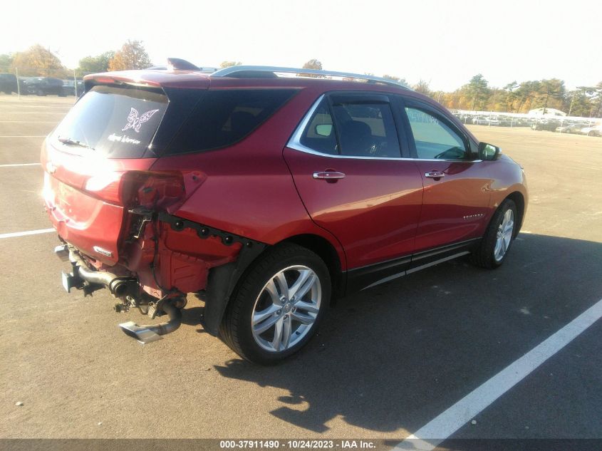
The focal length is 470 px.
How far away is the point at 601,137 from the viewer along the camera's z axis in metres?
33.4

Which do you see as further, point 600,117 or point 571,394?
point 600,117

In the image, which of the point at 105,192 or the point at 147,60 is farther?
the point at 147,60

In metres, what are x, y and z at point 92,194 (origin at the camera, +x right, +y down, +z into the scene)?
(-1.20, -0.18, 2.70)

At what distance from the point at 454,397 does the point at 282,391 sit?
109 cm

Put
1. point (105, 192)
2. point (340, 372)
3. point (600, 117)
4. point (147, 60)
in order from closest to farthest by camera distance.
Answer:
point (105, 192) → point (340, 372) → point (147, 60) → point (600, 117)

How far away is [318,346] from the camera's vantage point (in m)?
3.51

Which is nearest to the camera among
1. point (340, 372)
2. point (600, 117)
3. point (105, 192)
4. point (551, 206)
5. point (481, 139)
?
point (105, 192)

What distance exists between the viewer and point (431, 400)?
2951mm

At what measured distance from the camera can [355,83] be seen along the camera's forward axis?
3.64m

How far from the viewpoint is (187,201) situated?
8.49 ft

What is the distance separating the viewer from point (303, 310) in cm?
334

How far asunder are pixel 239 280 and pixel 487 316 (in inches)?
93.1

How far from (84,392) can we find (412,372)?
2.12 m

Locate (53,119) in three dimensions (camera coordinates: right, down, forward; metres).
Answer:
(-10.31, -4.41, 19.55)

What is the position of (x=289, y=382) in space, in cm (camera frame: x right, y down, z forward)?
(-7, 103, 307)

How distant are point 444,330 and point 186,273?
2.20 metres

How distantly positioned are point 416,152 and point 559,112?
2588 inches

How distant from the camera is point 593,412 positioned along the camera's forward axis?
288 cm

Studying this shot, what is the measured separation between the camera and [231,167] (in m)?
2.75

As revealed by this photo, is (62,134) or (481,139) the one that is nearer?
(62,134)

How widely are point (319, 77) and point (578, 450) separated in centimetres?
291

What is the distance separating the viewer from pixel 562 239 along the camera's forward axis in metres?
6.46
